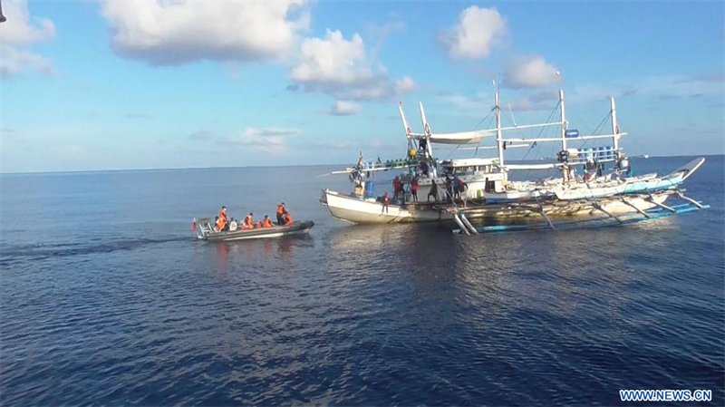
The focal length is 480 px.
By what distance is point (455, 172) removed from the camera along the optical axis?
50.2 meters

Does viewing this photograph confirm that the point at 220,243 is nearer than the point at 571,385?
No

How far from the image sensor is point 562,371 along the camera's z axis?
17.0 m

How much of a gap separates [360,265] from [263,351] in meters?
14.7

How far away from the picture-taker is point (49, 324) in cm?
2330

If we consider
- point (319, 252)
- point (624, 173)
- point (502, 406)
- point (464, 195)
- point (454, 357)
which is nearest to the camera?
point (502, 406)

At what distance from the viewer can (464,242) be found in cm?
4047

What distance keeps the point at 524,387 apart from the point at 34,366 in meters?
18.4

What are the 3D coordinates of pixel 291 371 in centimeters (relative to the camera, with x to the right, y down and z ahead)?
(-261, 616, 1756)

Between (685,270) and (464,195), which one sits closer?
(685,270)

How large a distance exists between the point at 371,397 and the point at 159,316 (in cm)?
1315

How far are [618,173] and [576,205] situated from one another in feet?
33.4

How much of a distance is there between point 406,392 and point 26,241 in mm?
48085

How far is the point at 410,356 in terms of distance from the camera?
18500 millimetres

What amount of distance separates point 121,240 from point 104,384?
107 ft

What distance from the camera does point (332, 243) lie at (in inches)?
1665

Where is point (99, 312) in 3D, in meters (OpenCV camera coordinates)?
(-13.65, 5.64, 24.78)

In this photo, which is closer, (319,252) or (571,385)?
(571,385)

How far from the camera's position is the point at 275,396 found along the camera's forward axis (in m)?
15.9

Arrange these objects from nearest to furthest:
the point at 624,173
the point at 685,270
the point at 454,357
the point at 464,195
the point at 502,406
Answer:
the point at 502,406
the point at 454,357
the point at 685,270
the point at 464,195
the point at 624,173

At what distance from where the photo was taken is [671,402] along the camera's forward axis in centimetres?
1523

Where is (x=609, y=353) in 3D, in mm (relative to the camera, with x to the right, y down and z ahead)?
(9399, 5725, 18188)

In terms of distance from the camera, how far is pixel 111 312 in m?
24.7
